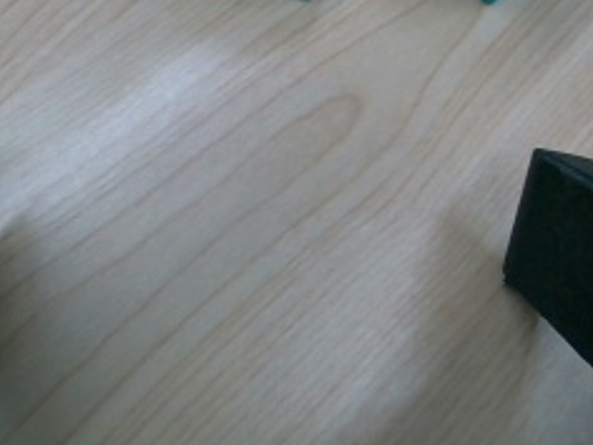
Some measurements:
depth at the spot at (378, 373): 3.7 inches
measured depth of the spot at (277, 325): 3.7 inches
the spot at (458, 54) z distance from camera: 4.6 inches
